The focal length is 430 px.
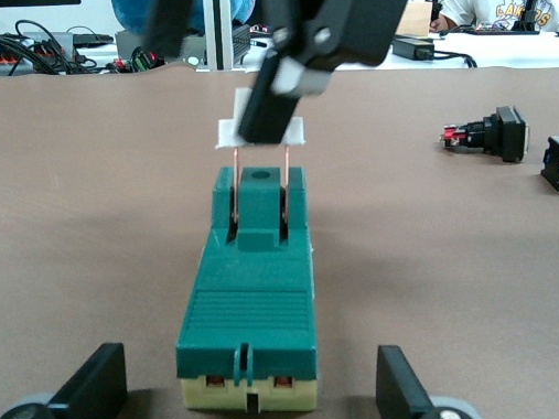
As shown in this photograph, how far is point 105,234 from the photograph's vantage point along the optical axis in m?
0.241

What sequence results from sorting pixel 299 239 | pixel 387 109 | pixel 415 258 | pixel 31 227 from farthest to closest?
pixel 387 109 → pixel 31 227 → pixel 415 258 → pixel 299 239

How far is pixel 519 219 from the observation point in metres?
0.254

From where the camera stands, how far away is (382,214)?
261 millimetres

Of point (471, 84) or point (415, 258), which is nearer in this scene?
point (415, 258)

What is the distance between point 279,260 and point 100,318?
82mm

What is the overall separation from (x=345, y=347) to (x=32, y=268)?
0.523ft

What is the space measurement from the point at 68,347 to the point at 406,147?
0.299m

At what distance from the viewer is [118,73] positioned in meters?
0.716

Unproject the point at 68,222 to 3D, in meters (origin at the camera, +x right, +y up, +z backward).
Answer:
(-0.127, -0.008, -0.255)

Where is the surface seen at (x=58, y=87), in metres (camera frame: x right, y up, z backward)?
(-0.313, 0.173, -0.600)

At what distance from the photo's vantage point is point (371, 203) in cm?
27.5

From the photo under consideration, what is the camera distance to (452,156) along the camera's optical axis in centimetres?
34.9

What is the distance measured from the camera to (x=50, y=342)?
16.8 centimetres

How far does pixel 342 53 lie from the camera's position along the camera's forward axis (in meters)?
0.147

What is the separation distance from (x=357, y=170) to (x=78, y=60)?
0.670 meters

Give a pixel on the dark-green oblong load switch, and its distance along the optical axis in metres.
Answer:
(248, 302), 0.145 metres
